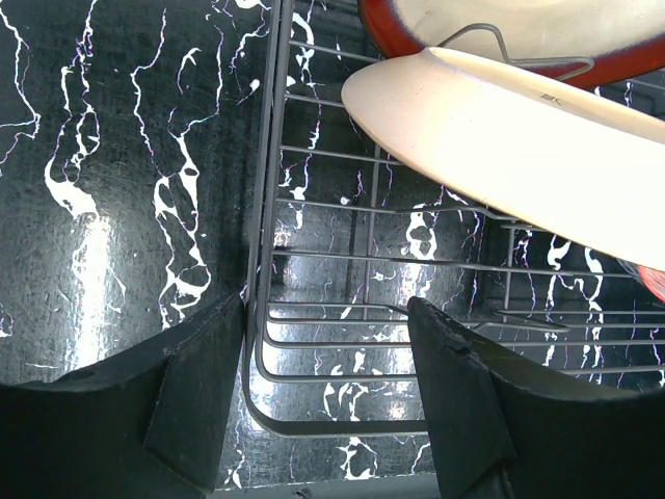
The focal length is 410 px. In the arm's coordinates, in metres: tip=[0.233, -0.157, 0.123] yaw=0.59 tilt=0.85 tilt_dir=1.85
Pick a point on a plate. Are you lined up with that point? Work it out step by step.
Plate: at (619, 33)
Spot straight below the gripper: (272, 271)
Error right in the image ≈ 0.184 m
Error up in the image ≈ 0.140 m
Image right, in the arm's axes = (cos(yaw), sin(yaw)) = (cos(0.59), sin(0.59)) = (0.831, 0.556)
Image up, in the arm's axes = (-sin(yaw), cos(yaw)) = (-0.556, 0.831)
Move = error right × image right + error up × image up = 0.184 × (0.831, 0.556) + 0.140 × (-0.556, 0.831) = (0.075, 0.219) m
Goal = tip + move = (0.233, -0.157) + (0.075, 0.219) = (0.308, 0.062) m
Length of the move = √(0.075² + 0.219²) = 0.231 m
Lined up (within 0.02 m)? 0.231 ≥ 0.02, so no
